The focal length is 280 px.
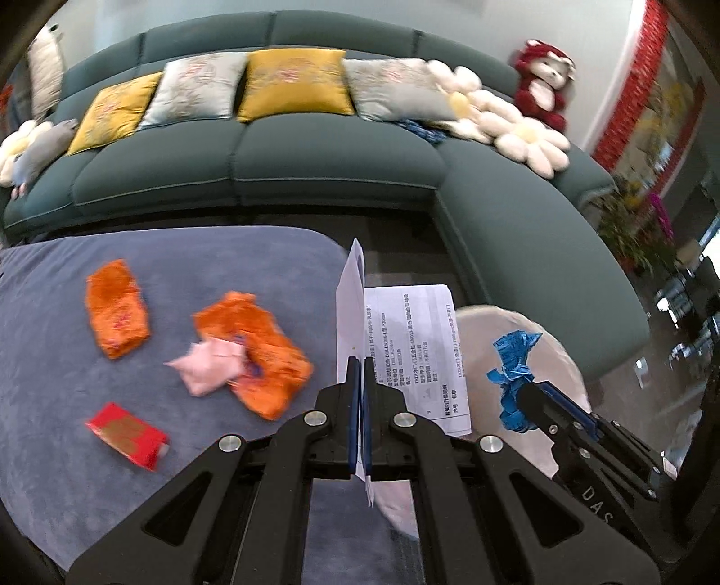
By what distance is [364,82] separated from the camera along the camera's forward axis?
876 millimetres

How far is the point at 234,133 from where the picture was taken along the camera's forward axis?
2.491 feet

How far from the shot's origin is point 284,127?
78.6 centimetres

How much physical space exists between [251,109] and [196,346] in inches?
37.57

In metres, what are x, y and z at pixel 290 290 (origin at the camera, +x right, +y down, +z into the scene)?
(-0.092, -0.002, 0.356)

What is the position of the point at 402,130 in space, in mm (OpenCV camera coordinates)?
(154, -606, 903)

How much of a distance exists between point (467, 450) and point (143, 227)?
113.4 centimetres

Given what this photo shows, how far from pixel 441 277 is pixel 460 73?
1077 millimetres

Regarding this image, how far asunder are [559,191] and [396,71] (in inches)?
36.67

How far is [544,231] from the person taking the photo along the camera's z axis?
0.685m

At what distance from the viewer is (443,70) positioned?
980 mm

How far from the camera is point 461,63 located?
1013 millimetres

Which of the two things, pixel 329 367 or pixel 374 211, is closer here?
pixel 329 367

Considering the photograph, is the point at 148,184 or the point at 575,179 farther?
the point at 575,179

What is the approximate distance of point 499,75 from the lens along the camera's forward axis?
106.5cm

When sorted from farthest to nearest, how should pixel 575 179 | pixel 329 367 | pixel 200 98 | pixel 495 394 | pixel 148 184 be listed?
pixel 575 179, pixel 200 98, pixel 148 184, pixel 495 394, pixel 329 367

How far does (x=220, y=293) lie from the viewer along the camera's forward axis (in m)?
0.331

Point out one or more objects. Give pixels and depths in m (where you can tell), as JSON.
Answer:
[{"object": "folded printed sheet", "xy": [407, 351], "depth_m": 0.161}, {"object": "red packet", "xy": [126, 434]}, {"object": "blue-grey bench", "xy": [45, 315]}, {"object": "pink scrap", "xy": [209, 364], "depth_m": 0.251}]
